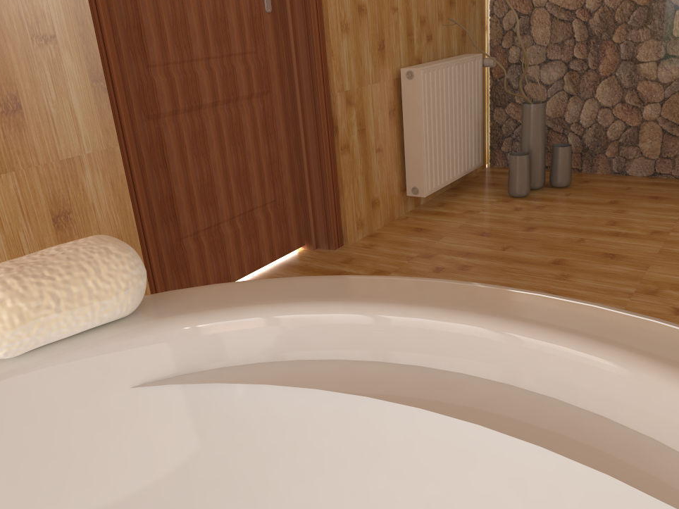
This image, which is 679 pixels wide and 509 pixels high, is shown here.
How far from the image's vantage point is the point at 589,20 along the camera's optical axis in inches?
127

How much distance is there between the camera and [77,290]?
0.53m

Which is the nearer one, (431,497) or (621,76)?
(431,497)

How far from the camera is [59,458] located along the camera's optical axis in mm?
561

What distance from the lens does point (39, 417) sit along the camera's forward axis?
21.4 inches

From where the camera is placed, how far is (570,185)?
3.32 m

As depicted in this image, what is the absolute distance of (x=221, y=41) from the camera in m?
2.20

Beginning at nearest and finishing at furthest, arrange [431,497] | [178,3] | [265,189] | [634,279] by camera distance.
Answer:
1. [431,497]
2. [178,3]
3. [634,279]
4. [265,189]

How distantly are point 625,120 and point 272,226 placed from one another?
202cm

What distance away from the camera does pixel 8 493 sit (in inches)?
21.2

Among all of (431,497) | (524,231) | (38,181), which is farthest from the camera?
(524,231)

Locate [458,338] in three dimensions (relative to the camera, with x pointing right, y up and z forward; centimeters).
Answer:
(10, -7, 54)

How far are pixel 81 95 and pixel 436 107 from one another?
1.76 m

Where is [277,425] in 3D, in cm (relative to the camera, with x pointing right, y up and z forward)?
(-6, -17, 61)

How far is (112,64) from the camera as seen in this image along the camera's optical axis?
5.66 feet

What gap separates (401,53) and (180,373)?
8.34 ft

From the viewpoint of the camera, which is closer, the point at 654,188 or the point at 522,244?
the point at 522,244

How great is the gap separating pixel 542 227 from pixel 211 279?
1449 mm

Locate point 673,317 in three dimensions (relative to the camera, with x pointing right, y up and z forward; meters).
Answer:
(1.02, -0.19, 1.90)

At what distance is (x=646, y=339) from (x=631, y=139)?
3198 millimetres

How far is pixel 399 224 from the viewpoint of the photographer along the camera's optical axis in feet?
9.73

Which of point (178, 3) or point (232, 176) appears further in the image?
point (232, 176)

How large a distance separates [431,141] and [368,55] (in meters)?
0.54
